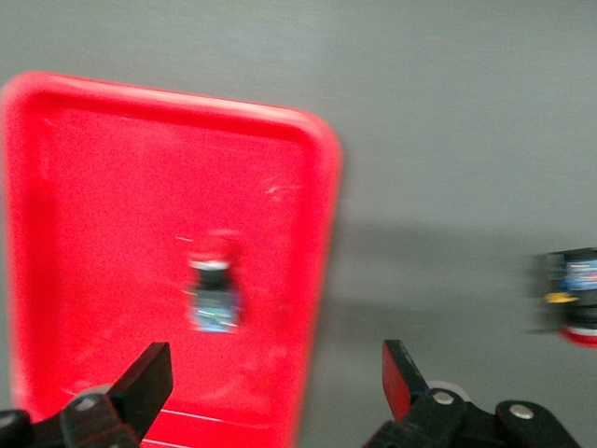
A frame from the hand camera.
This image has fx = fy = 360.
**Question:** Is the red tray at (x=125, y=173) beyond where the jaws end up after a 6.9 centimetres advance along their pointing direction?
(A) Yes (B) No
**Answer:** (A)

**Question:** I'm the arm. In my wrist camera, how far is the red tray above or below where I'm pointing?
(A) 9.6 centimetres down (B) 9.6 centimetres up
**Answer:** (B)

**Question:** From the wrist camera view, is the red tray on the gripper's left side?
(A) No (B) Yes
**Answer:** (B)

